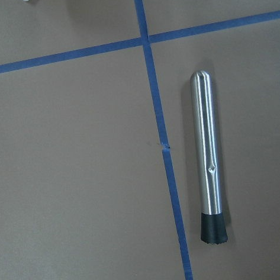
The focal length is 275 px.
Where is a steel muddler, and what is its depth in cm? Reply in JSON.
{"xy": [209, 156], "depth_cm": 33.4}
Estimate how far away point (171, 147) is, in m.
0.350
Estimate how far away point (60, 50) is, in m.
0.344
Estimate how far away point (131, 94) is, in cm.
34.6
